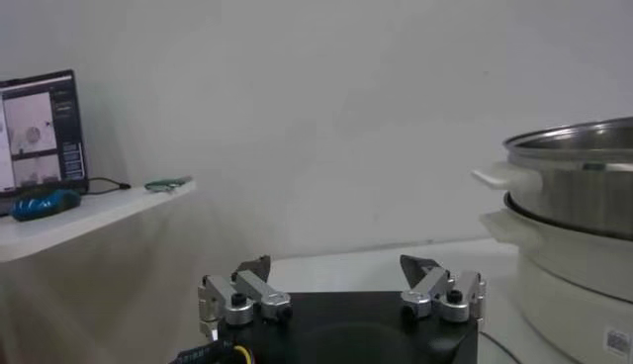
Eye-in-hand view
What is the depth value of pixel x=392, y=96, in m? 0.638 meters.
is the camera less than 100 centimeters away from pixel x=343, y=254 Yes.
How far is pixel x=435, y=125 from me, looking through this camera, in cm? 63.7 centimeters.
